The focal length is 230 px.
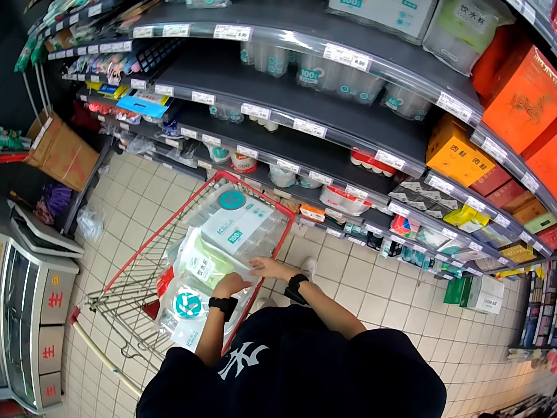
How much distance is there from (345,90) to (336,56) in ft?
0.873

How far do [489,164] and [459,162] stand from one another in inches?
4.10

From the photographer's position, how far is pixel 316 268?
150.7cm

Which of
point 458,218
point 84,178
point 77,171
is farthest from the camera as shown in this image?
point 84,178

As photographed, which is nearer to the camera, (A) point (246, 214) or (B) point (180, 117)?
(A) point (246, 214)

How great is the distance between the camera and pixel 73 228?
5.024ft

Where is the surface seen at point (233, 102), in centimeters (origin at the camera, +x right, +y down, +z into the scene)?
(-14.3, -33.9, 67.8)

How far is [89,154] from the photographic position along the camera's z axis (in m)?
1.491

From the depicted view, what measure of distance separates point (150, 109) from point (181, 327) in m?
0.882

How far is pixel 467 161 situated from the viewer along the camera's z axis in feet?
1.589

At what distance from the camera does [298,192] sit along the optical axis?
1213 mm

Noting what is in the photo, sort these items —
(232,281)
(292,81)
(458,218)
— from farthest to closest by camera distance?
(458,218) > (292,81) > (232,281)

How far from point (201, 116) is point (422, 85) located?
0.951 meters

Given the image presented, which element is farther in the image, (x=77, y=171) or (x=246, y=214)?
(x=77, y=171)

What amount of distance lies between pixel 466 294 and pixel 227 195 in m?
1.794

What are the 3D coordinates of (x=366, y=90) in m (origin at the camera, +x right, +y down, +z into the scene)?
(0.269, -0.361, 0.608)

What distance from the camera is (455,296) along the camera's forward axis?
1331mm

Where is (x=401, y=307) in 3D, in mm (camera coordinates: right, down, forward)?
(925, 751, 1469)

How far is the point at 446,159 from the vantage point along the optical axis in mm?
523

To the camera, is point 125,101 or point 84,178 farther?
point 84,178

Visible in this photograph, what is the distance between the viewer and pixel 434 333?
1.379m

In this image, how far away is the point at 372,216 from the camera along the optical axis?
1121mm

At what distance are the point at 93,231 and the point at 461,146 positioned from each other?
89.26 inches
